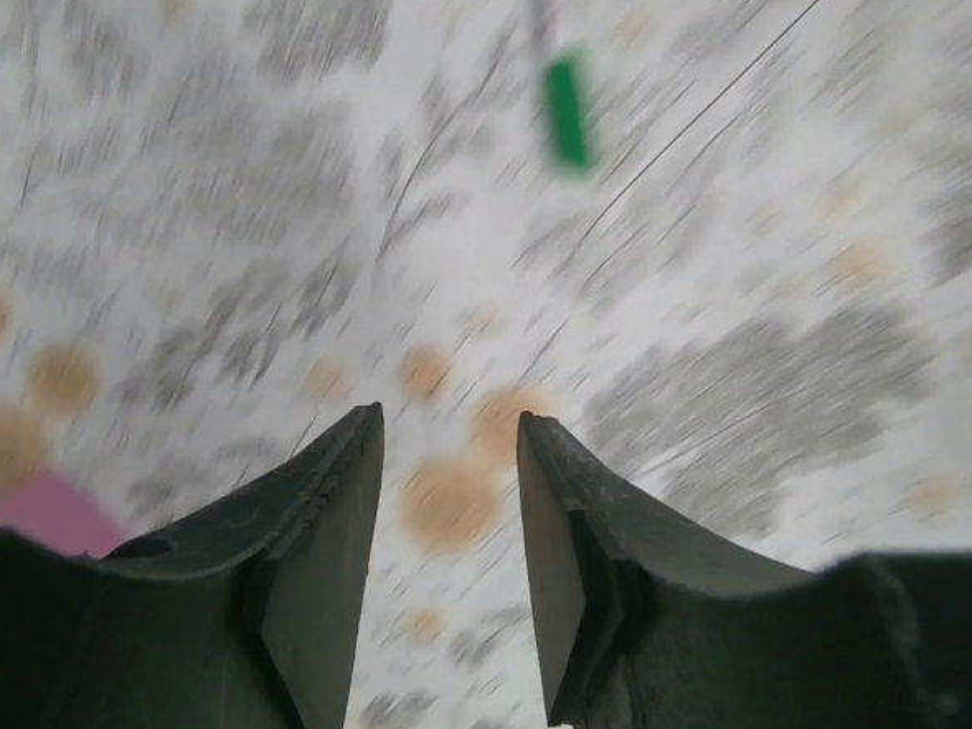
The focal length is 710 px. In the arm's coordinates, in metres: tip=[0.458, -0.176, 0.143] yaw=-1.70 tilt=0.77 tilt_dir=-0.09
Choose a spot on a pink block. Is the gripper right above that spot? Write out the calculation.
Pink block: at (47, 512)
Going straight down, the gripper lands at: (459, 356)
Gap right in the picture ≈ -0.169 m
Gap up in the picture ≈ -0.067 m
Picture right, in the arm's axes = (cos(yaw), sin(yaw)) = (cos(-1.70), sin(-1.70)) = (-0.129, -0.992)
Picture up, in the arm's axes = (-sin(yaw), cos(yaw)) = (0.992, -0.129)
Move = gap right × picture right + gap up × picture up = -0.169 × (-0.129, -0.992) + (-0.067) × (0.992, -0.129) = (-0.045, 0.176) m
Target = tip + move = (0.458, -0.176) + (-0.045, 0.176) = (0.413, 0.000) m
Distance to move = √((-0.045)² + 0.176²) = 0.182 m
Lined up (within 0.02 m)? 0.182 ≥ 0.02, so no
